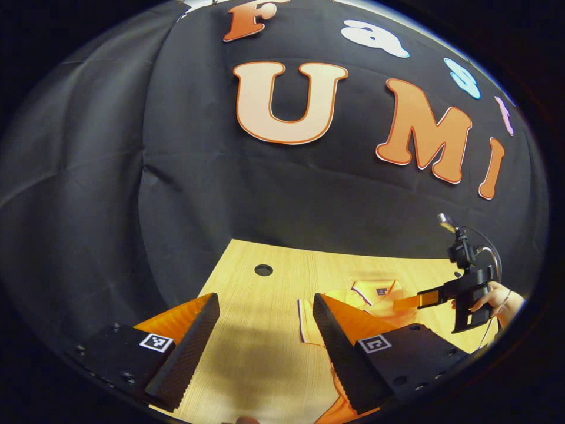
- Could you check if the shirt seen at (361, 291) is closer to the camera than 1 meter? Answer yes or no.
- Yes.
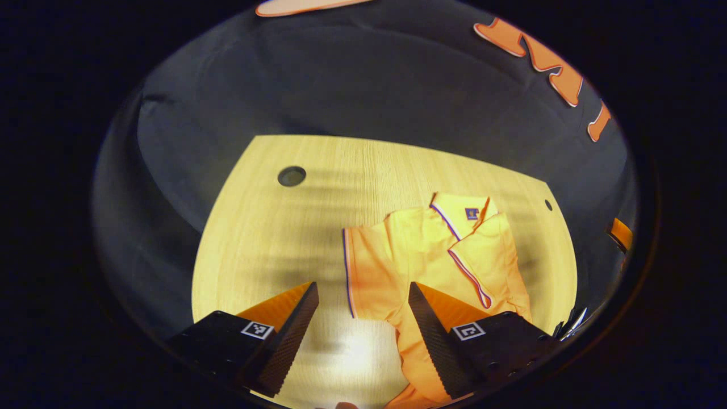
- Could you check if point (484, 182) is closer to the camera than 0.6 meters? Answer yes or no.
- Yes.
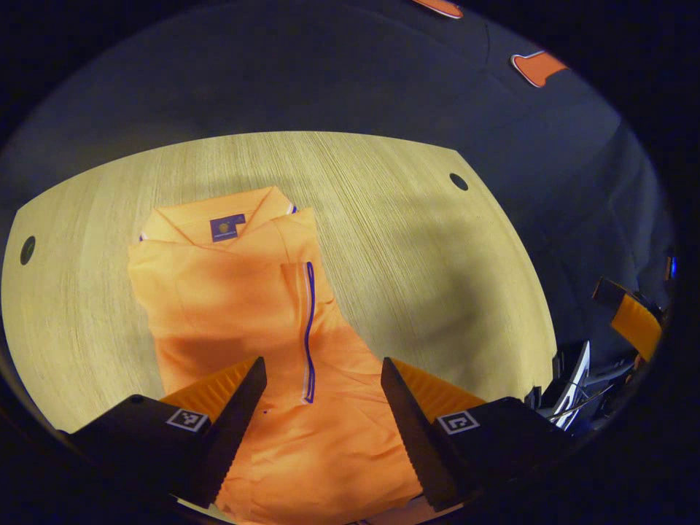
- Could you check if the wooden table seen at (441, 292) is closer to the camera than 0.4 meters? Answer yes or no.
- Yes.
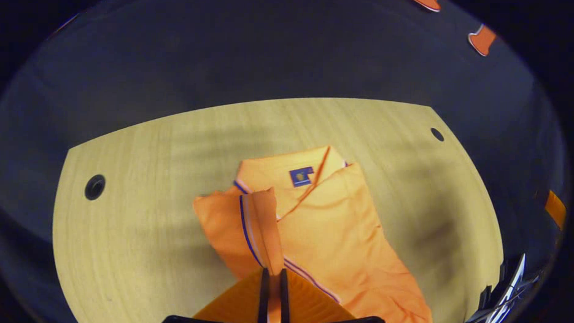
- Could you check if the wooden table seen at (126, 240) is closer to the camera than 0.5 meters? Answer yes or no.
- Yes.
